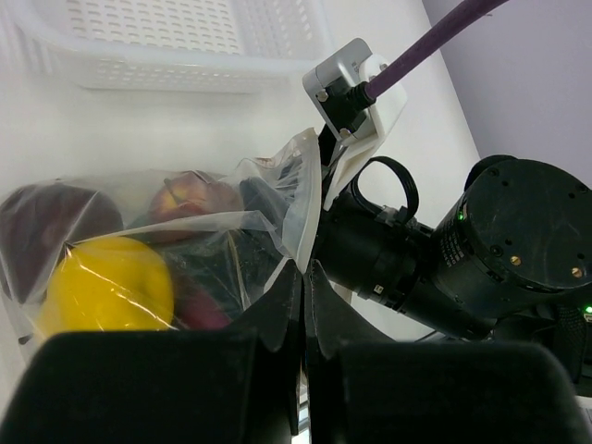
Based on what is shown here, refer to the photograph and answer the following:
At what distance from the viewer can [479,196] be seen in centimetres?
14.3

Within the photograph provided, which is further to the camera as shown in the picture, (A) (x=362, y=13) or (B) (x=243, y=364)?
(A) (x=362, y=13)

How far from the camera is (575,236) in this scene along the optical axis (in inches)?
5.39

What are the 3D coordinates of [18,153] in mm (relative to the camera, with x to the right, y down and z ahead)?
(-226, -56, 286)

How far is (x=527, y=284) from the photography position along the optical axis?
0.437 feet

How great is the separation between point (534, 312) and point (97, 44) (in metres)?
0.306

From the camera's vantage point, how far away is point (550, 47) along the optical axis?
1.875 feet

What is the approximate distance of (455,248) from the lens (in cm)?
15.4

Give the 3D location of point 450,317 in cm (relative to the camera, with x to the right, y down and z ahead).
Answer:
(8.4, 5.3, 20.1)

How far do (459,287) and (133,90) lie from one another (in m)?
0.335

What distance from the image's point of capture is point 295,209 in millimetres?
174

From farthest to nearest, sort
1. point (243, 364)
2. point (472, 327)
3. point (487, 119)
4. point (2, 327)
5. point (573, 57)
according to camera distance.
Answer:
point (487, 119)
point (573, 57)
point (2, 327)
point (472, 327)
point (243, 364)

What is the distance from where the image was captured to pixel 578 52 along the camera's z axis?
546 millimetres

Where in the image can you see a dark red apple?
(190, 196)

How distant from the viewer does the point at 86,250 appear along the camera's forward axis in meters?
0.242

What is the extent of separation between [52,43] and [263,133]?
223mm

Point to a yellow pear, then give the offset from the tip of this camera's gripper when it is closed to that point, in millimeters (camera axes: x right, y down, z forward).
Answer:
(106,287), offset (-127, 23, 85)

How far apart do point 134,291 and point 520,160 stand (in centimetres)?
22.9

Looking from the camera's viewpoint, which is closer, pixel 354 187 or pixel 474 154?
pixel 354 187
